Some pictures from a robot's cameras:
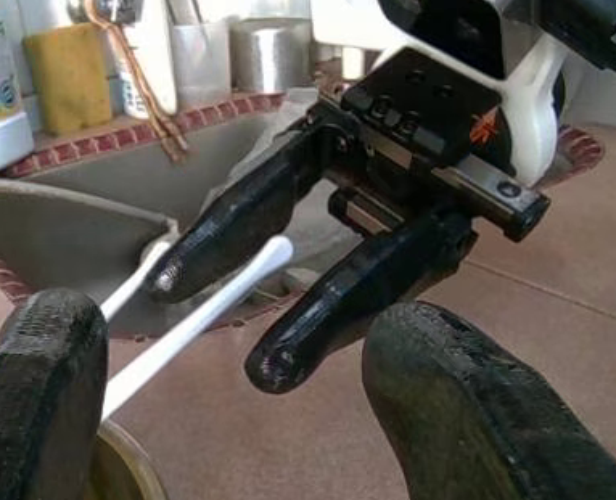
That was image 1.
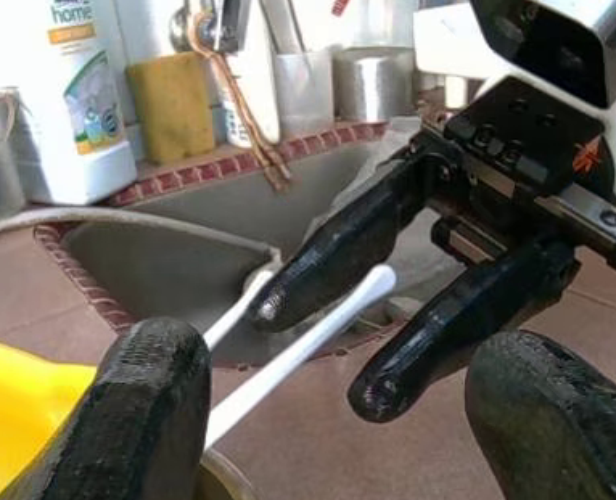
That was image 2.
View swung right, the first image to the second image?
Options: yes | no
no
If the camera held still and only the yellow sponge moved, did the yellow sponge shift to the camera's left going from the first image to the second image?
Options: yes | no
no
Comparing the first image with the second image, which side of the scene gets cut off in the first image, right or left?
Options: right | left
left
